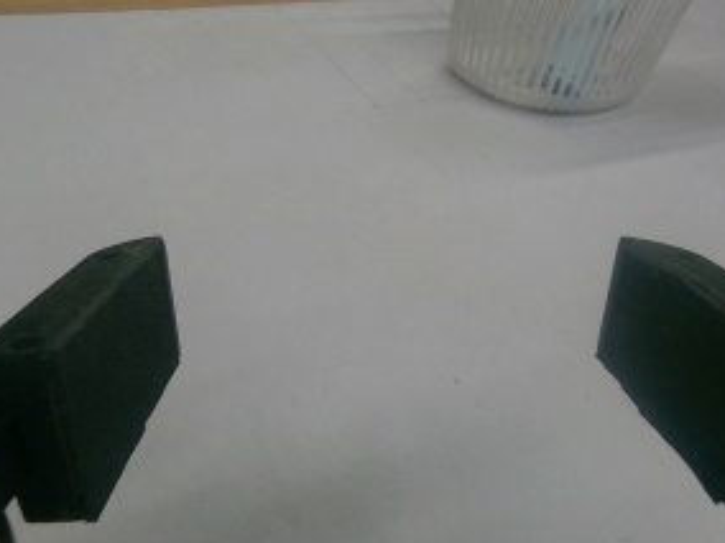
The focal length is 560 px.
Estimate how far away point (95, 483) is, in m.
0.07
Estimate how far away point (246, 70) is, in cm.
31.0
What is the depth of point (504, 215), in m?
0.24
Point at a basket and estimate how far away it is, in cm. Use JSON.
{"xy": [568, 49], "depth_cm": 28.5}
